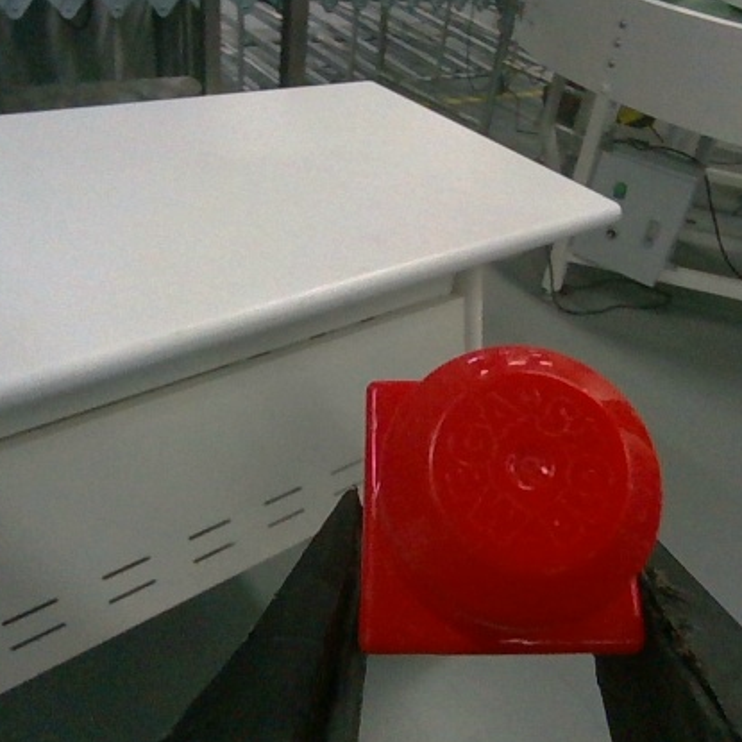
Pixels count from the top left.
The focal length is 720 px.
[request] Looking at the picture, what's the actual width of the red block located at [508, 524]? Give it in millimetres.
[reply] 32 millimetres
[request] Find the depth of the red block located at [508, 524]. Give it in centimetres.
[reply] 6.8 centimetres
